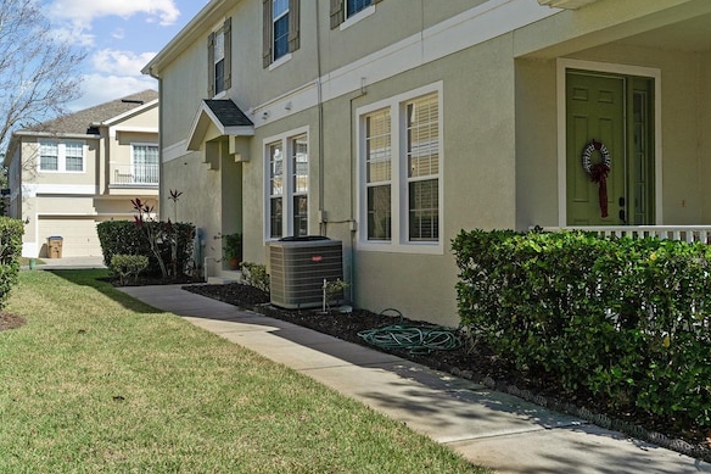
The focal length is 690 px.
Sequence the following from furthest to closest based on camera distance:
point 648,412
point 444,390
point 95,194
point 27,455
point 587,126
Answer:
1. point 95,194
2. point 587,126
3. point 444,390
4. point 648,412
5. point 27,455

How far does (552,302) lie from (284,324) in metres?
4.71

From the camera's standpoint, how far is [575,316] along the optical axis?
17.4 ft

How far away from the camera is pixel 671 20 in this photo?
6007 mm

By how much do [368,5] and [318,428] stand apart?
23.6 feet

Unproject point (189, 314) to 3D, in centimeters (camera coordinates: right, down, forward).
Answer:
(-251, 118, 1038)

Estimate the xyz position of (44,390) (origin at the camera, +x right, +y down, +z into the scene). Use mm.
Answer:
(-2514, 1240, 5534)

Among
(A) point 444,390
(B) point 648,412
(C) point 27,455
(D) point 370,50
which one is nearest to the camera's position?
(C) point 27,455

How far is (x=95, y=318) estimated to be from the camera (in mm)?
9554

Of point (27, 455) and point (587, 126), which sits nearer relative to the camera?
point (27, 455)

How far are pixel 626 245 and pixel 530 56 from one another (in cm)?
291

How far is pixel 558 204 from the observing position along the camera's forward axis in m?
7.50

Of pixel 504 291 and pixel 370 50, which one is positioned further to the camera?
pixel 370 50

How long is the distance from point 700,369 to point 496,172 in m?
3.57

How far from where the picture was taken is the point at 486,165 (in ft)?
25.2

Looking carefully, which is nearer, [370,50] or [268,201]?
[370,50]

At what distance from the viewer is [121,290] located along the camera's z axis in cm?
1391

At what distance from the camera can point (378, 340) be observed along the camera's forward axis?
792 cm

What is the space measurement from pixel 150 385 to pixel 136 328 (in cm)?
311

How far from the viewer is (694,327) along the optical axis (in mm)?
4528

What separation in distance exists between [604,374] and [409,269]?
171 inches

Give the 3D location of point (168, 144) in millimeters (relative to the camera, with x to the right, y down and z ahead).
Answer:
(-5416, -2682, 19860)

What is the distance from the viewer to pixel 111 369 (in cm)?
634
